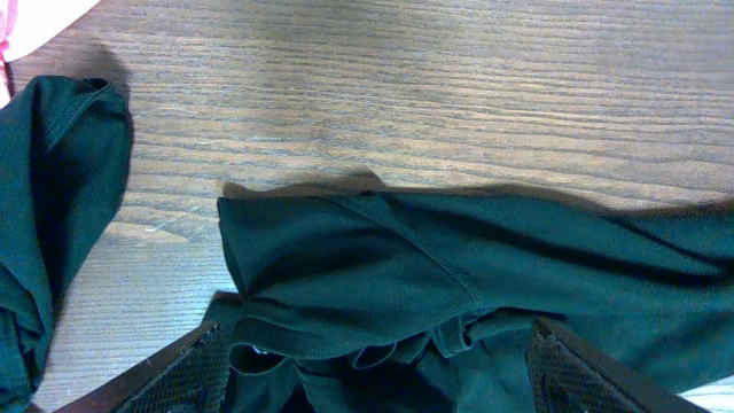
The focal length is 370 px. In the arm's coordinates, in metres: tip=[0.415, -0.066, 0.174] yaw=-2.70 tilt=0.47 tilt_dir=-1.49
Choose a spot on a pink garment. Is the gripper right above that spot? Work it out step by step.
Pink garment: pixel (34, 18)
Where the gripper would land: (326, 253)
Gap right in the picture: about -0.182 m
Gap up in the picture: about 0.146 m
Picture right, in the arm's axes = (cos(yaw), sin(yaw)) = (cos(-2.70), sin(-2.70)) = (-0.904, -0.427)
Picture up, in the arm's axes = (-sin(yaw), cos(yaw)) = (0.427, -0.904)
Move = gap right * picture right + gap up * picture up = -0.182 * (-0.904, -0.427) + 0.146 * (0.427, -0.904) = (0.227, -0.054) m
Target = tip + move = (0.415, -0.066) + (0.227, -0.054) = (0.642, -0.120) m
Length of the move = sqrt(0.227^2 + (-0.054)^2) = 0.233 m
Lined up (within 0.02 m)? 0.233 >= 0.02, so no
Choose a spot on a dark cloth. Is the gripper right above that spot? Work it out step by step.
Dark cloth: pixel (64, 122)
Where the gripper would land: (326, 253)
Gap right in the picture: about -0.143 m
Gap up in the picture: about 0.076 m
Picture right, in the arm's axes = (cos(yaw), sin(yaw)) = (cos(-2.70), sin(-2.70)) = (-0.904, -0.427)
Picture up, in the arm's axes = (-sin(yaw), cos(yaw)) = (0.427, -0.904)
Move = gap right * picture right + gap up * picture up = -0.143 * (-0.904, -0.427) + 0.076 * (0.427, -0.904) = (0.162, -0.008) m
Target = tip + move = (0.415, -0.066) + (0.162, -0.008) = (0.577, -0.074) m
Length of the move = sqrt(0.162^2 + (-0.008)^2) = 0.162 m
Lined up (within 0.02 m)? 0.162 >= 0.02, so no
